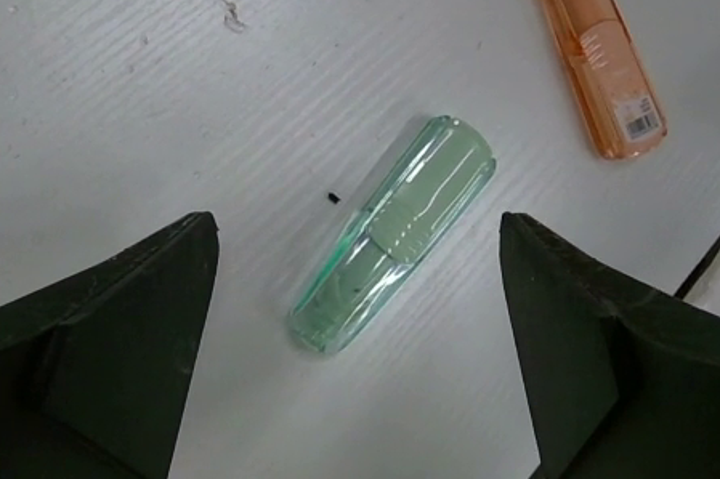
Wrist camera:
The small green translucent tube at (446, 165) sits 5.8 centimeters from the gripper's fingertips.
